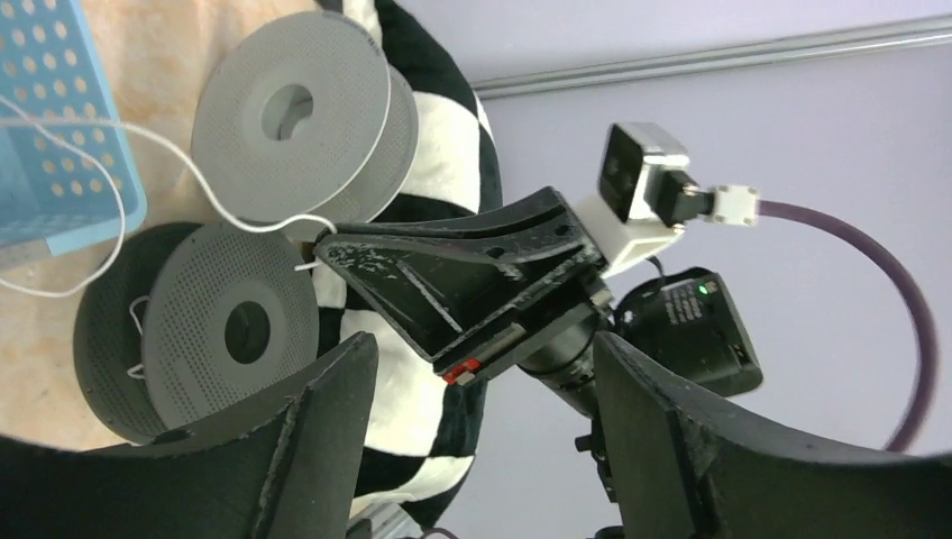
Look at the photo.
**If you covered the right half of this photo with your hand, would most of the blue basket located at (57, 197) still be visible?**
yes

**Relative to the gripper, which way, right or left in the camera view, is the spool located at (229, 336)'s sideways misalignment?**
left

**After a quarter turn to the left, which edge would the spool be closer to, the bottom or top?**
bottom

